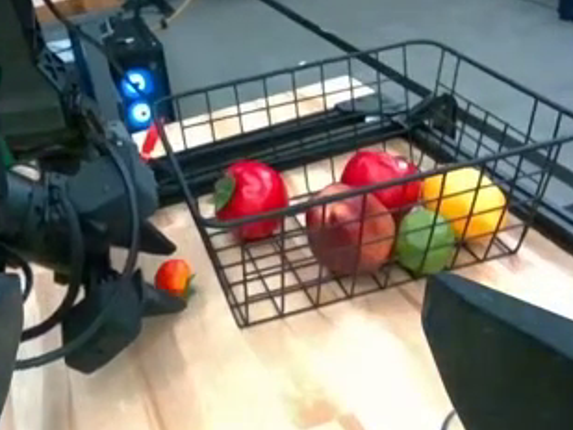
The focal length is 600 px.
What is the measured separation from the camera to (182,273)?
493mm

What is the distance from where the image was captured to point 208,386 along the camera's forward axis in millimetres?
430

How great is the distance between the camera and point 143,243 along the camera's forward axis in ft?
1.620

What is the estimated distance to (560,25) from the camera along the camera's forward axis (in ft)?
10.371

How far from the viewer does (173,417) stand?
40.8 cm

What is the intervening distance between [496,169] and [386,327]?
0.209 meters

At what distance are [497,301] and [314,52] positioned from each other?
3079 millimetres

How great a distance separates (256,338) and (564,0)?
3.229 m

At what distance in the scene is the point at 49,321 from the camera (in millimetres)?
396

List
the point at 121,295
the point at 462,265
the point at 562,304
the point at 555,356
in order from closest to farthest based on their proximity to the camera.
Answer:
the point at 555,356 < the point at 121,295 < the point at 562,304 < the point at 462,265

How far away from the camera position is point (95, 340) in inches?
14.95

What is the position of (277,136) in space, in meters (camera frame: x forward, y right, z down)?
(0.694, -0.014, -0.090)

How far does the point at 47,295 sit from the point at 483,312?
1.601 feet

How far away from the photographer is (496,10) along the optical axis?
11.145 feet

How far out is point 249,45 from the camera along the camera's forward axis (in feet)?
10.578

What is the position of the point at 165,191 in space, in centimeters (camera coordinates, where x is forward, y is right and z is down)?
(61.5, -12.6, -2.4)

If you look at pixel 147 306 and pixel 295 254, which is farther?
pixel 295 254

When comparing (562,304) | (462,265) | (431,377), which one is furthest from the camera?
(462,265)

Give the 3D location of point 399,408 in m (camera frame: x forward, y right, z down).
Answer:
(0.411, 0.071, 0.126)

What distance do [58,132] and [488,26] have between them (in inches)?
121.15

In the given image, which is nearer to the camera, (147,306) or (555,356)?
(555,356)

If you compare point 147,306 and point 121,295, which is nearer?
point 121,295

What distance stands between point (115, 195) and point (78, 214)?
2.9 cm
